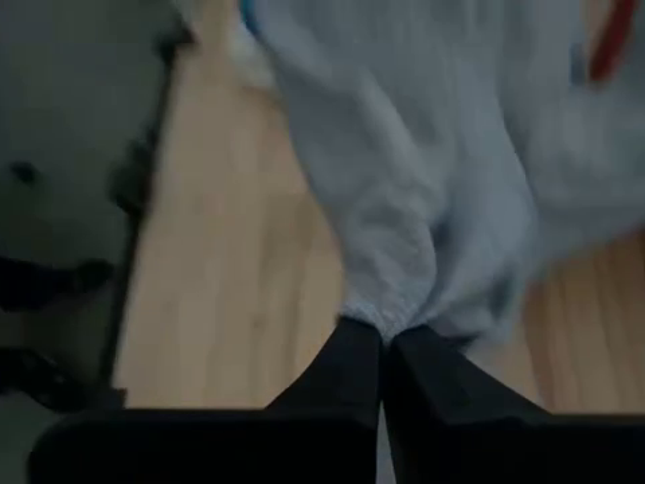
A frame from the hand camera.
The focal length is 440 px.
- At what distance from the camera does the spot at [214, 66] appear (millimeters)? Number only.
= 640
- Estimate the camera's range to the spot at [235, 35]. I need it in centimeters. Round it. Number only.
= 66
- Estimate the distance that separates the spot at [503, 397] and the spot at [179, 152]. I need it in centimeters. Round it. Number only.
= 59
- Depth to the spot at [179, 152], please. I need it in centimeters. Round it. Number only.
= 59
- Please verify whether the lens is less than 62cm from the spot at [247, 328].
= yes
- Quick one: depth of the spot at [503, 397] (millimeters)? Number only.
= 61
